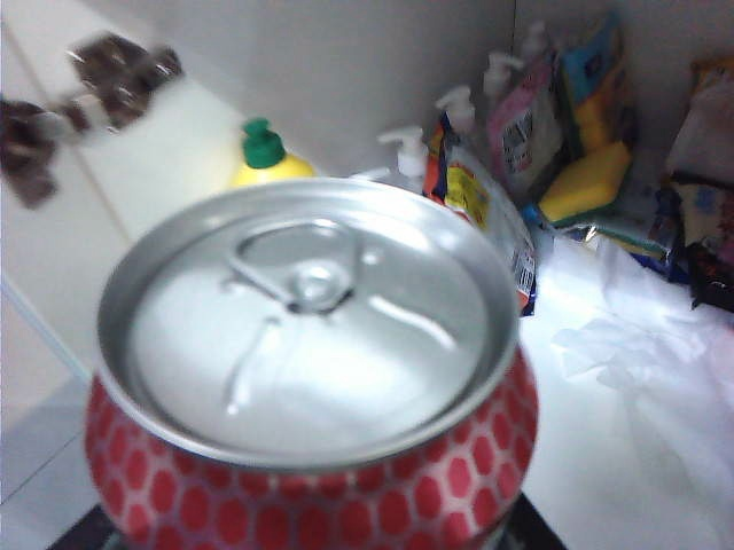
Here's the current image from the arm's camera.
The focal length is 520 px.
what is distance of pixel [154, 196] to the camera
I need it in centimeters. Answer: Approx. 35.6 centimetres.
dist pixel [401, 75] to pixel [590, 105] (centimeters)? Answer: Approx. 23.4 centimetres.
For this image, determine the depth of pixel [28, 135]. I need it in centimeters. Answer: Approx. 25.3 centimetres.
which one closer to camera, pixel [47, 250] or pixel [436, 41]? Answer: Pixel [47, 250].
How far off is pixel [436, 41] from pixel [47, 250] (centimeters)? Answer: Approx. 45.4 centimetres.
